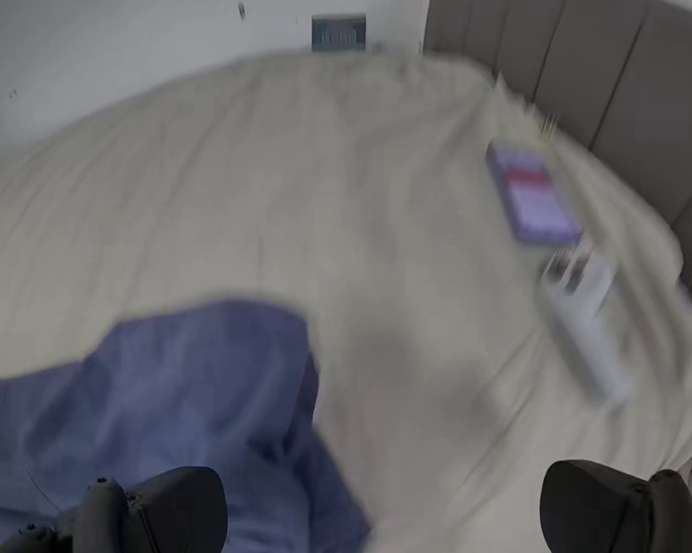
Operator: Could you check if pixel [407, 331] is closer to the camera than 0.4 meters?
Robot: yep
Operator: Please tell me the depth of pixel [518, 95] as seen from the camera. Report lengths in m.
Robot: Close to 0.452 meters.
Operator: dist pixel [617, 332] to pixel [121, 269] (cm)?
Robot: About 47.2 centimeters.
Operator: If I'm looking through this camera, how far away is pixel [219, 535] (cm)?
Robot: 6.9 centimeters.
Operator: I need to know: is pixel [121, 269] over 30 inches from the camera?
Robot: nope
